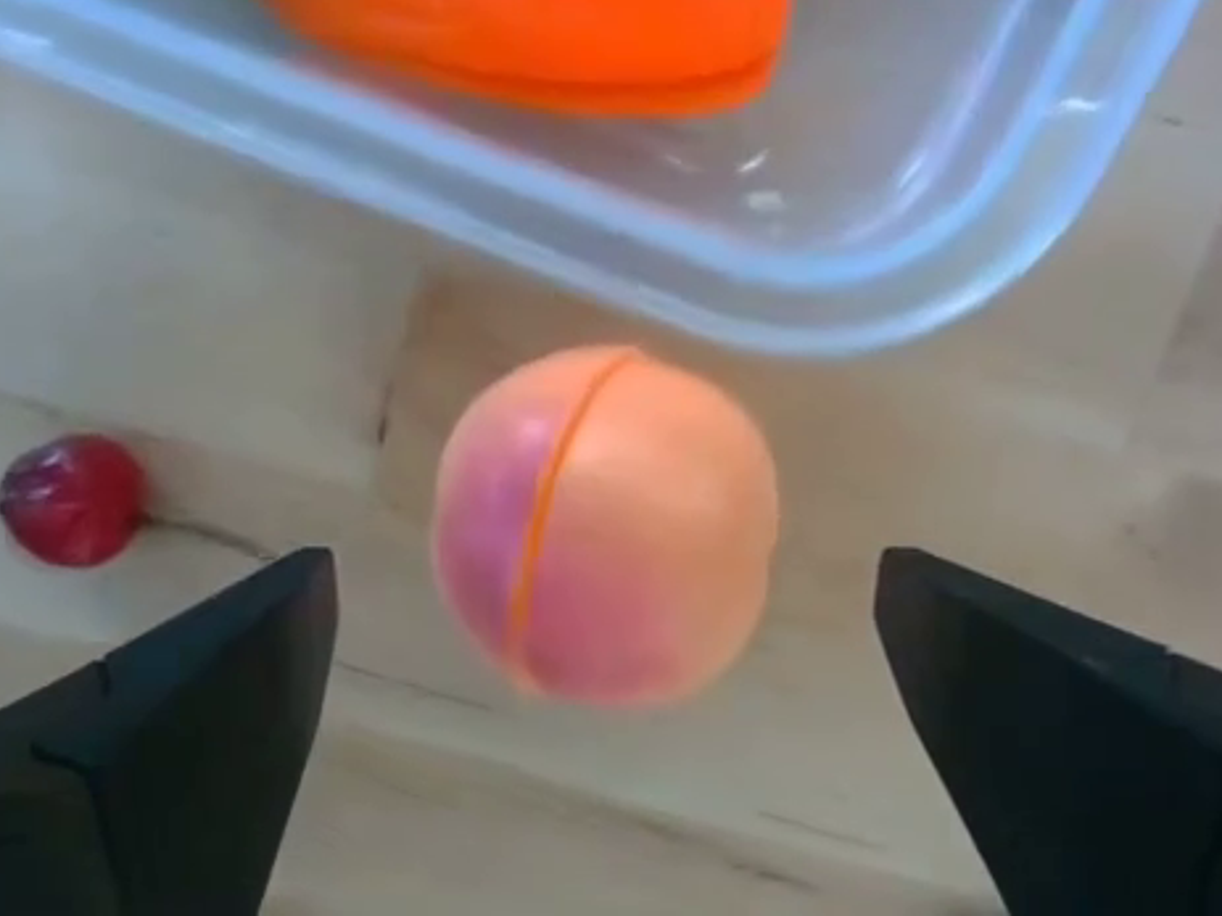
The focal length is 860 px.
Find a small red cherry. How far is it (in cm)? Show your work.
Pixel: (75, 489)
Edges: (25, 547), (123, 448)
Apparent size = sqrt((123 - 25)^2 + (547 - 448)^2) = 139 px
Physical size: about 2.2 cm
Depth = focal length * physical size / apparent size = 860 * 2.2 / 139 = 13.6 cm
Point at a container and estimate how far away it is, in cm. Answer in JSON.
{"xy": [803, 225], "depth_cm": 14.0}
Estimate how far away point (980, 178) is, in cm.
13.6
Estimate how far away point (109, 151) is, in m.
0.146
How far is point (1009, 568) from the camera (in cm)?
15.1
